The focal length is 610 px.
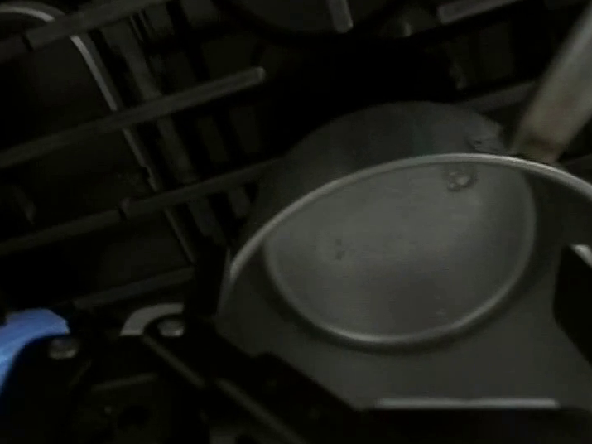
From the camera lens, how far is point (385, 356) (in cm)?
36.6

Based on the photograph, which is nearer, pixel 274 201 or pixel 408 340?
pixel 274 201

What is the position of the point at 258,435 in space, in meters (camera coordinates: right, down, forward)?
(-0.005, 0.030, 0.087)

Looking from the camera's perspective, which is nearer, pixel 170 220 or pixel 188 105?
pixel 188 105

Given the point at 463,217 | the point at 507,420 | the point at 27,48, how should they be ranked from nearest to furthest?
the point at 507,420
the point at 27,48
the point at 463,217

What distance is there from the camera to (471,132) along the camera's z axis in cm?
22.9

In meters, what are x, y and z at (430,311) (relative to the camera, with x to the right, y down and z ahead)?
(0.078, 0.052, 0.359)

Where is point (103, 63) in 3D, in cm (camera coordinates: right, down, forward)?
(-10.4, -8.6, 32.4)

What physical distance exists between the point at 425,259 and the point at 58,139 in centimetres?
21.1

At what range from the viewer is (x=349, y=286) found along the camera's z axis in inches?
13.97

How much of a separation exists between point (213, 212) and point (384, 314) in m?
0.117

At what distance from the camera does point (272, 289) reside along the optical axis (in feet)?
1.152

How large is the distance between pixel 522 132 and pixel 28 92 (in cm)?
25.6

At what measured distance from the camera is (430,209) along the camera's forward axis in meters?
0.326

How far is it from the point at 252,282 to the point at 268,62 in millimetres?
121

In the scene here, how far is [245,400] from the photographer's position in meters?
0.089

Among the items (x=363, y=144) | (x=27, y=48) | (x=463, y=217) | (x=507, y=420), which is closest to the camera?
(x=507, y=420)

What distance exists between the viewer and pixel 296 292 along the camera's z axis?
0.358 metres

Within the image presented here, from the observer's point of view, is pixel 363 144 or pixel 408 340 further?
pixel 408 340

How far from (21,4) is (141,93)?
0.256ft

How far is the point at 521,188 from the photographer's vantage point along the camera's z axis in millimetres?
318

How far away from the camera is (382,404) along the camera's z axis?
34.6cm

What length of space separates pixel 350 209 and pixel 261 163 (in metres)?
0.054
